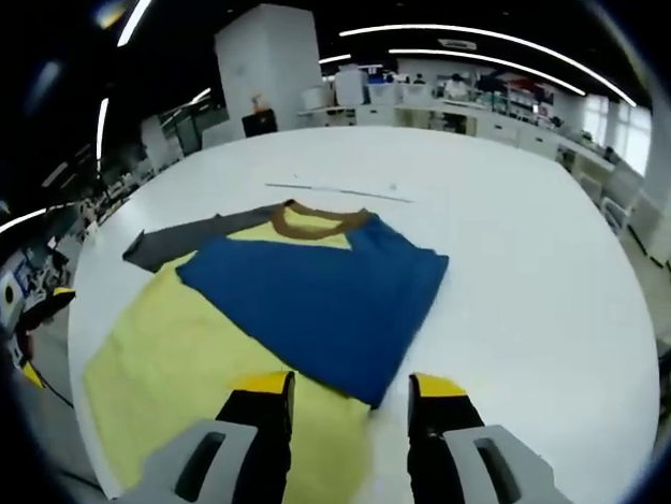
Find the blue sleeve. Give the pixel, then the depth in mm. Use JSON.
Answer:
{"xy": [311, 293], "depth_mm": 191}

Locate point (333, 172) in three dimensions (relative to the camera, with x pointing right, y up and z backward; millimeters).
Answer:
(-5, 155, -425)

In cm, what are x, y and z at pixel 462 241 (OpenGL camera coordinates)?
(13.9, 1.4, -22.3)

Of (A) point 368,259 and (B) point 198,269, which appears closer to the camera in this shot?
(A) point 368,259

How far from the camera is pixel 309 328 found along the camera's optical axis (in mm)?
165

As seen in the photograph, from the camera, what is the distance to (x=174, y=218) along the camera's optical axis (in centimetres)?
42.1

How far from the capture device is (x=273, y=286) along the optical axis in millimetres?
207

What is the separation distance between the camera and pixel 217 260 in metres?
0.254

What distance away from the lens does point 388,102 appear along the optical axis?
72.56 inches

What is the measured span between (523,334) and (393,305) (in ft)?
0.378

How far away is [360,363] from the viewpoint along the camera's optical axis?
135 millimetres

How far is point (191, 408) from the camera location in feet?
0.394

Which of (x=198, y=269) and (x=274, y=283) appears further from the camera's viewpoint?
(x=198, y=269)

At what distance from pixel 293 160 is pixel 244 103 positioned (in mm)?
2697

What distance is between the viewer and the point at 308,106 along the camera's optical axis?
2.204 m

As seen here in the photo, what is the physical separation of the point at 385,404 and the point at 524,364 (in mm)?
110

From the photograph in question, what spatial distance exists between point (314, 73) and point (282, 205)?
10.822ft

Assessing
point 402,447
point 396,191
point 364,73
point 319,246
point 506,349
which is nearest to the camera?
point 402,447

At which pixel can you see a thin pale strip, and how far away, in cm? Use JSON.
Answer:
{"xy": [333, 191], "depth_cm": 35.6}
